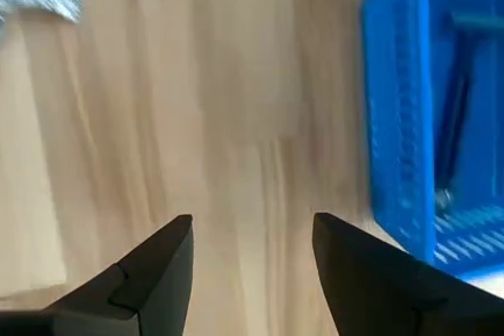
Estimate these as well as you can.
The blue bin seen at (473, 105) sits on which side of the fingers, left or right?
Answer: My answer: right.
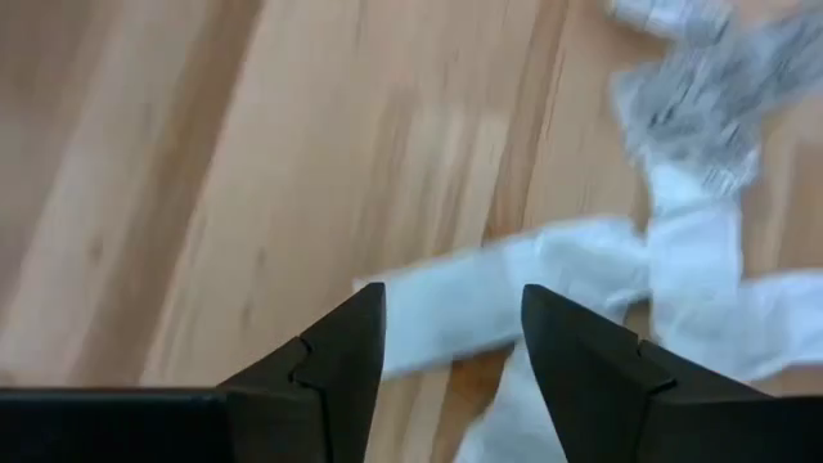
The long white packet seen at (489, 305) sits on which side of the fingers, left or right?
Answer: My answer: right.
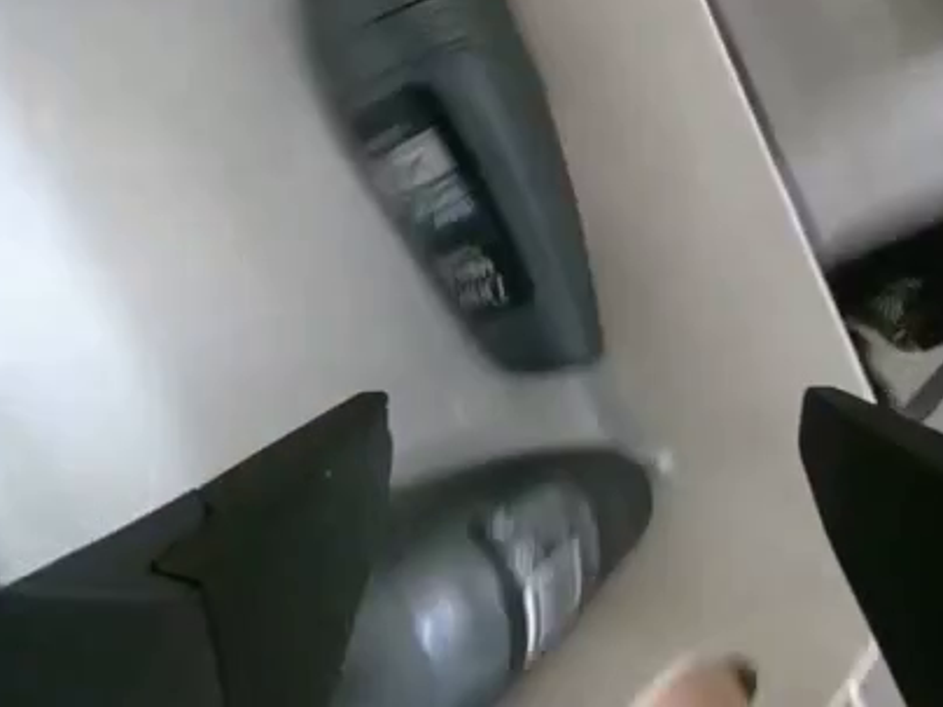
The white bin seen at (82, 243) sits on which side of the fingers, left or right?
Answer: My answer: left.
